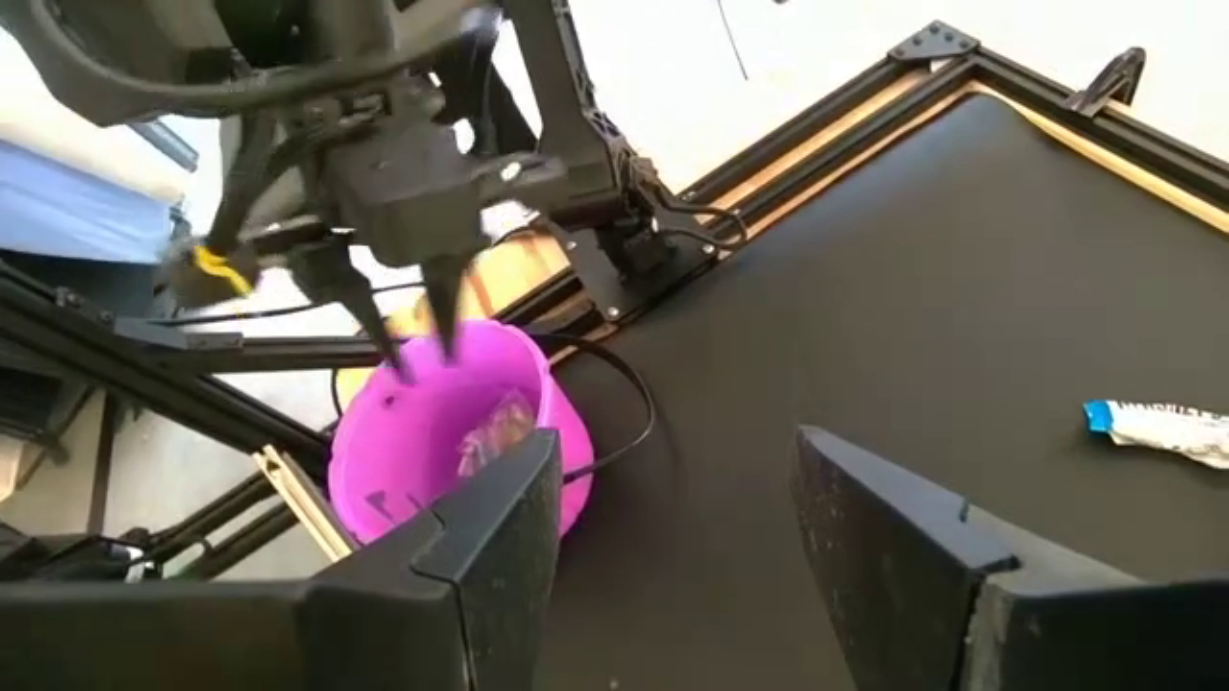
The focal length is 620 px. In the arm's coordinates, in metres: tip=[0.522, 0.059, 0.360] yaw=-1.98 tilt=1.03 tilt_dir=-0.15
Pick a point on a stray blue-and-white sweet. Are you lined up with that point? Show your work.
Stray blue-and-white sweet: at (1158, 427)
Spot straight below the gripper: (872, 685)
Gap right in the picture ≈ 0.202 m
Gap up in the picture ≈ 0.132 m
Picture right, in the arm's axes = (cos(yaw), sin(yaw)) = (cos(-1.98), sin(-1.98)) = (-0.398, -0.917)
Picture up, in the arm's axes = (-sin(yaw), cos(yaw)) = (0.917, -0.398)
Move = gap right * picture right + gap up * picture up = 0.202 * (-0.398, -0.917) + 0.132 * (0.917, -0.398) = (0.041, -0.238) m
Target = tip + move = (0.522, 0.059) + (0.041, -0.238) = (0.563, -0.179) m
Length of the move = sqrt(0.041^2 + (-0.238)^2) = 0.242 m
Lined up (within 0.02 m)? 0.242 >= 0.02, so no
